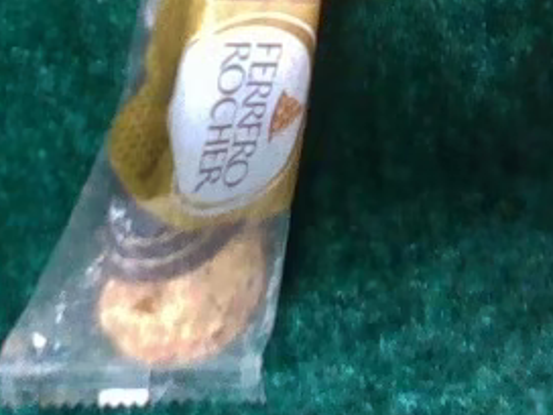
What's the camera's distance to the spot at pixel column 45, row 277 (centimeters)? Return JSON. -> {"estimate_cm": 23.0}
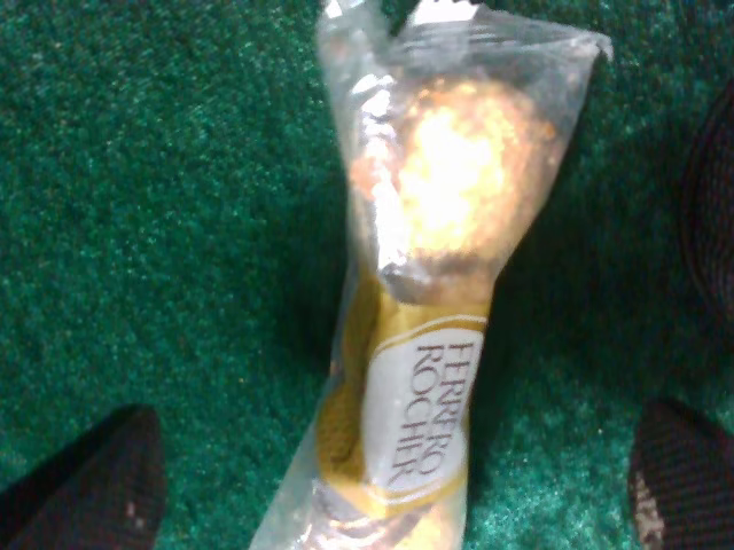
What's the camera's distance to the spot at pixel column 327, row 408 (centimeters)? Return JSON. -> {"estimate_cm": 14.2}
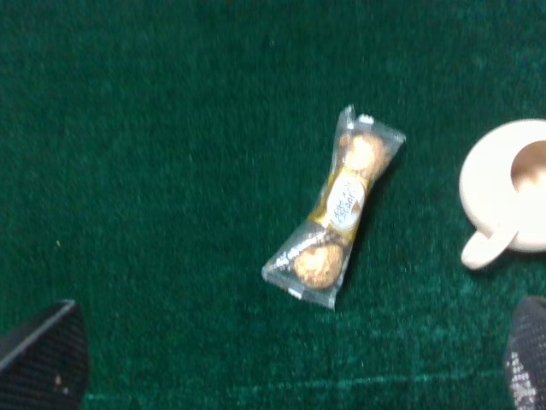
What's the camera's distance to the spot at pixel column 299, row 305 (centimeters)? Return JSON. -> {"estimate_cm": 36.7}
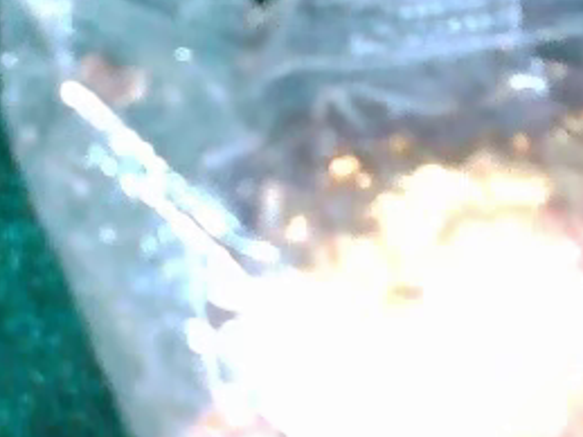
What's the camera's distance to the spot at pixel column 50, row 386 (centimeters)? Return JSON. -> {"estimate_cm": 11.7}
